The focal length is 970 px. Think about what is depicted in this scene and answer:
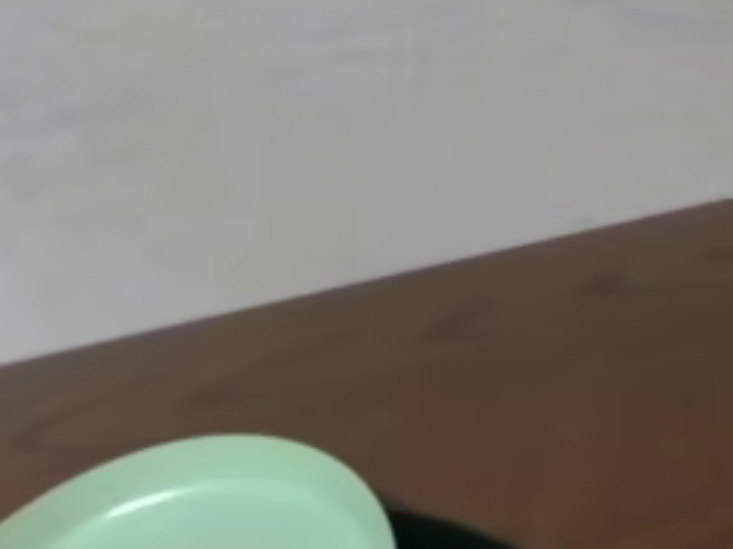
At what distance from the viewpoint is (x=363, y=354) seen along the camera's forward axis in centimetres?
54.1

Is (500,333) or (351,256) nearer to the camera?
(500,333)

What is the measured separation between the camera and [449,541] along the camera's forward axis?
0.358 metres

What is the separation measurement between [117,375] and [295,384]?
0.128 m

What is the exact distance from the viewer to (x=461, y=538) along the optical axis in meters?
0.358

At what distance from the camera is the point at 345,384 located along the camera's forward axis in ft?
1.688

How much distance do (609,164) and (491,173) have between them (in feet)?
0.247

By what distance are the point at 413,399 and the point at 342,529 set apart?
0.134 metres

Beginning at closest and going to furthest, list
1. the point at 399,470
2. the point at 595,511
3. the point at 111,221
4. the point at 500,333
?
the point at 595,511
the point at 399,470
the point at 500,333
the point at 111,221

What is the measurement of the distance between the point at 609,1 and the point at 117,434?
36.8 cm

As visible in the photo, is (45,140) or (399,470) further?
(45,140)

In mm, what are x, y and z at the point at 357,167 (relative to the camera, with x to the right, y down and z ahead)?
(-3, -64, 604)

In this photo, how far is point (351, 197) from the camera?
0.611m

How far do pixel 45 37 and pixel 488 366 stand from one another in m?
0.308

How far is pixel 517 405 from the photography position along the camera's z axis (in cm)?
45.2

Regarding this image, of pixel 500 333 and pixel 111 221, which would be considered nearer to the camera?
pixel 500 333

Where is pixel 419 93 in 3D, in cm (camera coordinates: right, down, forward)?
(3.4, -10.7, 58.5)

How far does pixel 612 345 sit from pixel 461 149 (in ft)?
0.578

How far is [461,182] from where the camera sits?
0.606 metres

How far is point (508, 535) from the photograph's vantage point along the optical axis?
0.368m

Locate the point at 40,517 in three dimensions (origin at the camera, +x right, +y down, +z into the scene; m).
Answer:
(-0.126, 0.097, 0.400)

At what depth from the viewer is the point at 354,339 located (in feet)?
1.833

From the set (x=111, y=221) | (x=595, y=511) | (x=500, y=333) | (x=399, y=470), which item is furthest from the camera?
(x=111, y=221)
